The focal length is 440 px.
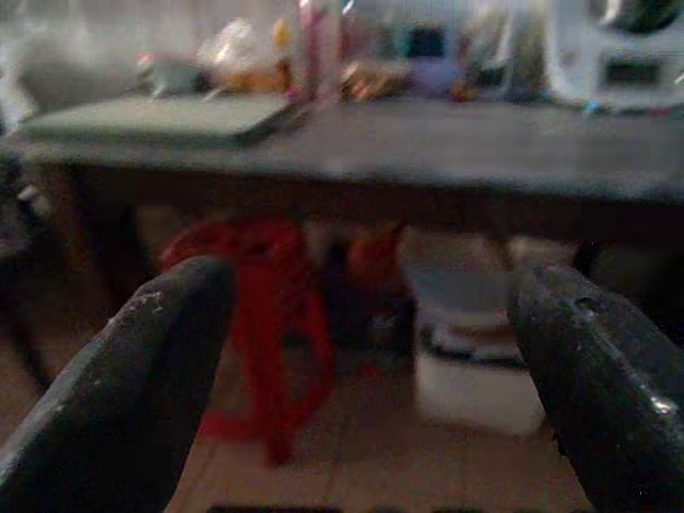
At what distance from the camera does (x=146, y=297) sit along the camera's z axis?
2.89 inches

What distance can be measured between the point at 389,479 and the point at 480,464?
20.6 centimetres

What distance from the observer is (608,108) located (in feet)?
2.508

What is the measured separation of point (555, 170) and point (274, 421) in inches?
27.36

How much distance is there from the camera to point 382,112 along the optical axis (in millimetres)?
780

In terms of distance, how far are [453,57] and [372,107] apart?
0.328 meters

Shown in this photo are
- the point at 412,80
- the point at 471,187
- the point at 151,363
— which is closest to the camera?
the point at 151,363

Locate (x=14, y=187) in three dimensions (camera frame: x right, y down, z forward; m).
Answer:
(-0.728, -0.151, 0.942)

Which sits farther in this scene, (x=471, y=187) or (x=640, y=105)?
(x=640, y=105)

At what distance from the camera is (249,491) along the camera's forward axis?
876mm

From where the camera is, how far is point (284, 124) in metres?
0.677

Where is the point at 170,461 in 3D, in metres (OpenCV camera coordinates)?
(-0.028, 0.033, 0.069)

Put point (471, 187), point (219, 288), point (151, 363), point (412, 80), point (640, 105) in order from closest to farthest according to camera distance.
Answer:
1. point (151, 363)
2. point (219, 288)
3. point (471, 187)
4. point (640, 105)
5. point (412, 80)

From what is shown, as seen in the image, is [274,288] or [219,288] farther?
[274,288]

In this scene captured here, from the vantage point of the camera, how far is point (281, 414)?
2.924 ft

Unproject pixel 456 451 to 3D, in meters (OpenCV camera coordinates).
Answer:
(0.246, 0.437, 0.974)

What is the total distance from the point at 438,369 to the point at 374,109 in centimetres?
55.1

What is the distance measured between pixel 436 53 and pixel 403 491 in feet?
3.161

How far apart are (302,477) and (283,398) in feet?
0.582

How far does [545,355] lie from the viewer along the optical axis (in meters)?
0.083

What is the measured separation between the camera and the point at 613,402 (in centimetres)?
6.4

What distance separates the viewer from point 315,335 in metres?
1.019

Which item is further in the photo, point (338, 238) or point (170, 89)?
point (338, 238)
